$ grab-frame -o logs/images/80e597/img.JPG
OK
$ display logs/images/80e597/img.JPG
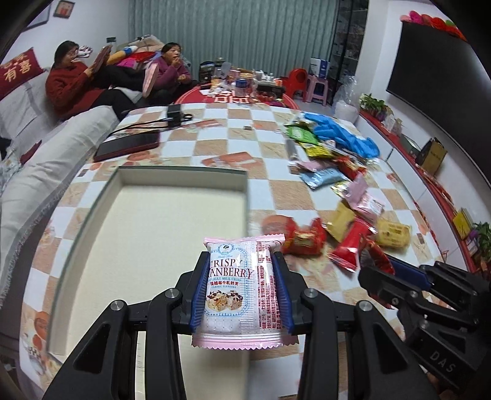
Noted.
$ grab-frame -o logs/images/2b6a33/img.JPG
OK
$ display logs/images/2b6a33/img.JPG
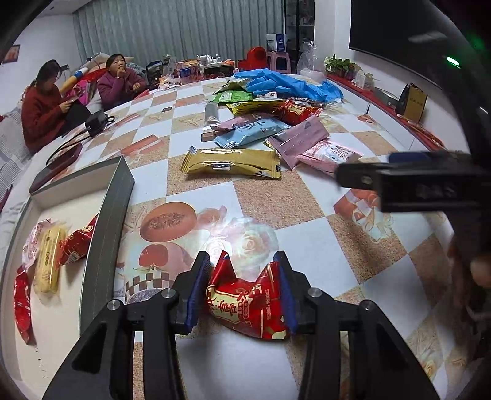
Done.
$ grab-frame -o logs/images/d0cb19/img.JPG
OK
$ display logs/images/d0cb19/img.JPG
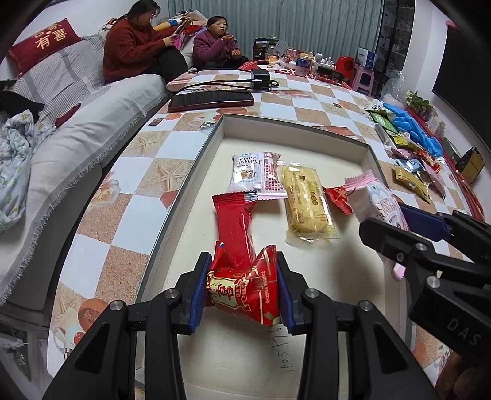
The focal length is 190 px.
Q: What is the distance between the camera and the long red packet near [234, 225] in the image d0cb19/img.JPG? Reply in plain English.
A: The photo places the long red packet near [234, 225] in the image d0cb19/img.JPG at a depth of 0.142 metres.
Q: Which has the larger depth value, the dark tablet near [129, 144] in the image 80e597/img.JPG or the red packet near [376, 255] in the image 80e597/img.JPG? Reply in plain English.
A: Between the dark tablet near [129, 144] in the image 80e597/img.JPG and the red packet near [376, 255] in the image 80e597/img.JPG, the one lying at greater depth is the dark tablet.
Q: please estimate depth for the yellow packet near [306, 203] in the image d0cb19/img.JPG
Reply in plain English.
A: The depth of the yellow packet near [306, 203] in the image d0cb19/img.JPG is 0.163 metres.
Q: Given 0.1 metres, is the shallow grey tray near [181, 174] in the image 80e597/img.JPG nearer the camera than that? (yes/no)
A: no
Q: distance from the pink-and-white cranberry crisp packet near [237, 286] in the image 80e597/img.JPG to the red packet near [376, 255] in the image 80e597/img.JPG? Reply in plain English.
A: The Euclidean distance from the pink-and-white cranberry crisp packet near [237, 286] in the image 80e597/img.JPG to the red packet near [376, 255] in the image 80e597/img.JPG measures 0.102 metres.
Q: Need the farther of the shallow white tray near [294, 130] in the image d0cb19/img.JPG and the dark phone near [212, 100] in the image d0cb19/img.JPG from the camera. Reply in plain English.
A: Ranking the shallow white tray near [294, 130] in the image d0cb19/img.JPG and the dark phone near [212, 100] in the image d0cb19/img.JPG by depth, the farther comes out as the dark phone.
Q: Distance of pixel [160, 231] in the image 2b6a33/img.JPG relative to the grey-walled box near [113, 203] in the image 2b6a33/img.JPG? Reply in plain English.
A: The distance of the grey-walled box near [113, 203] in the image 2b6a33/img.JPG from pixel [160, 231] in the image 2b6a33/img.JPG is about 0.051 metres.
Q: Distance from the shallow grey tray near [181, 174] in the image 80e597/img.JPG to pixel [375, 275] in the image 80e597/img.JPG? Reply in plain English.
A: The estimated distance from the shallow grey tray near [181, 174] in the image 80e597/img.JPG to pixel [375, 275] in the image 80e597/img.JPG is 0.260 metres.
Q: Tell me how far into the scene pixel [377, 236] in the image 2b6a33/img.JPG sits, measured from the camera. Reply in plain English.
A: Measured from the camera, pixel [377, 236] in the image 2b6a33/img.JPG is 0.130 metres away.
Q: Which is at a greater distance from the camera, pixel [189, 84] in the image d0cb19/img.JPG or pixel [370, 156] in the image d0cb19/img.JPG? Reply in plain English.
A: Between pixel [370, 156] in the image d0cb19/img.JPG and pixel [189, 84] in the image d0cb19/img.JPG, the one that lies farther from the camera is pixel [189, 84] in the image d0cb19/img.JPG.
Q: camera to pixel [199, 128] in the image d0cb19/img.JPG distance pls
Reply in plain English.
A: From the lens, pixel [199, 128] in the image d0cb19/img.JPG is about 0.257 metres away.
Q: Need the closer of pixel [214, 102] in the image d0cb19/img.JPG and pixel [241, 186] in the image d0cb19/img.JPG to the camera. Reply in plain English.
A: For pixel [214, 102] in the image d0cb19/img.JPG versus pixel [241, 186] in the image d0cb19/img.JPG, closer to the camera is pixel [241, 186] in the image d0cb19/img.JPG.
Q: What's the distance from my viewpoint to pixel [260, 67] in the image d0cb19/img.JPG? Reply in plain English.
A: The range from the camera to pixel [260, 67] in the image d0cb19/img.JPG is 0.867 metres.
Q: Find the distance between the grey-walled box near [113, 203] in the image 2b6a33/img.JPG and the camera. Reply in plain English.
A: The photo places the grey-walled box near [113, 203] in the image 2b6a33/img.JPG at a depth of 0.137 metres.
